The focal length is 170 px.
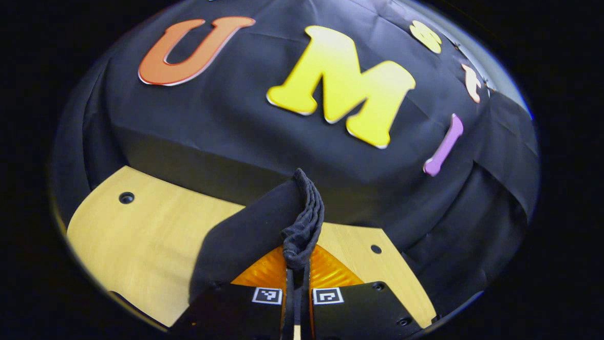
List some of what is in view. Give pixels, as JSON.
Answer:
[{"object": "dark jeans", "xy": [263, 221]}, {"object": "wooden table", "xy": [144, 237]}]

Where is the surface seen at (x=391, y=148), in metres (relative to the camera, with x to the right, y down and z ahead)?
(0.256, -0.074, 0.418)

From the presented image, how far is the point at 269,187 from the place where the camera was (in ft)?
1.403

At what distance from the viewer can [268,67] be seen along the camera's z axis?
0.932ft

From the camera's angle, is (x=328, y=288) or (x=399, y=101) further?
(x=399, y=101)

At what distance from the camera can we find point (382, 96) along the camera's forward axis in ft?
1.129

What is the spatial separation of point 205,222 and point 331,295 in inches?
16.61

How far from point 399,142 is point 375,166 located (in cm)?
11.3

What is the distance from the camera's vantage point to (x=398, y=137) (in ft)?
1.332

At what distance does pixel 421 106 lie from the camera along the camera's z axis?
364 mm

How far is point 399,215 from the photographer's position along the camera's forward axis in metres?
0.519

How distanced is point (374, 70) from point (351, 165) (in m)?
0.299

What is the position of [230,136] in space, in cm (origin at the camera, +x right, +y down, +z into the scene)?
(-15.9, -8.6, 33.7)

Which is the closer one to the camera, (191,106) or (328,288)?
(328,288)

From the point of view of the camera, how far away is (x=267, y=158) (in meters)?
0.380

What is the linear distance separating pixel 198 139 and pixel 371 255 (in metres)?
0.616

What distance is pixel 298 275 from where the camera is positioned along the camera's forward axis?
0.294ft

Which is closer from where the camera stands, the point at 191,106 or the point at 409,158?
the point at 191,106
